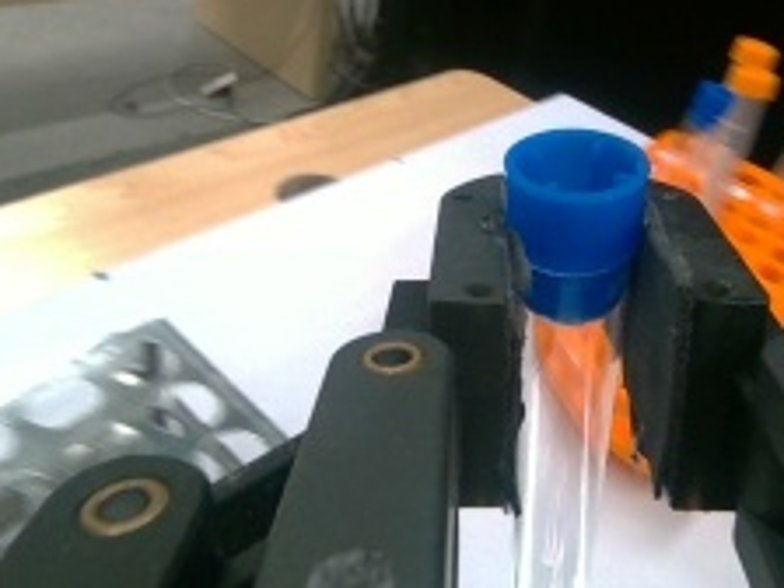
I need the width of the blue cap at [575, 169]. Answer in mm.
The estimated width of the blue cap at [575, 169] is 16 millimetres.
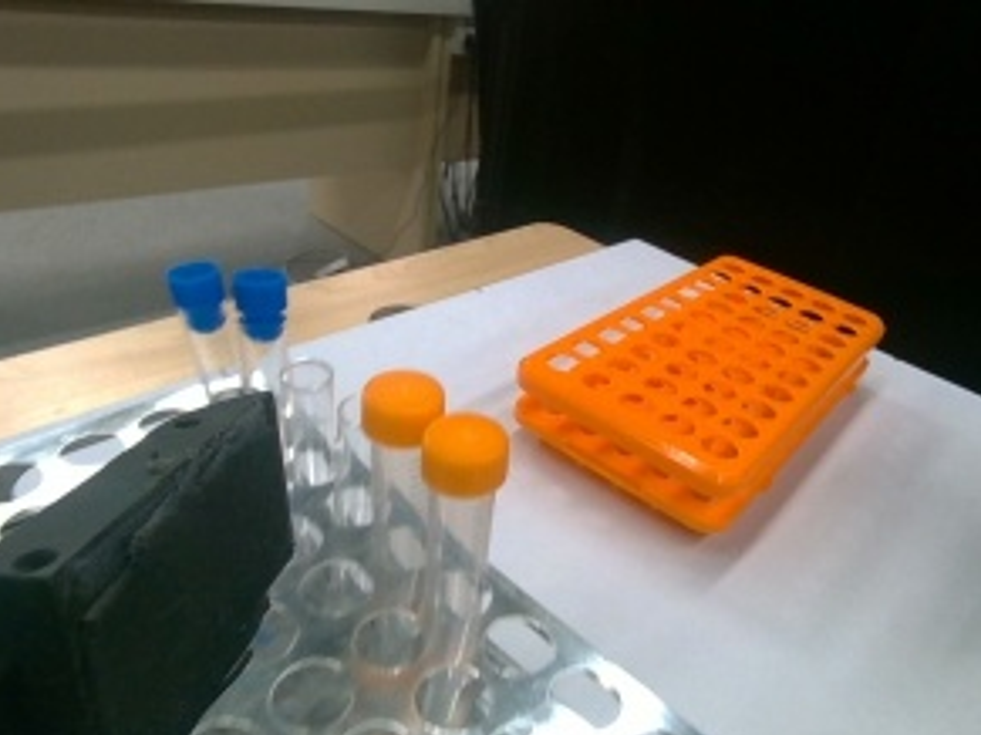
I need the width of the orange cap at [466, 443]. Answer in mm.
The estimated width of the orange cap at [466, 443] is 20 millimetres.
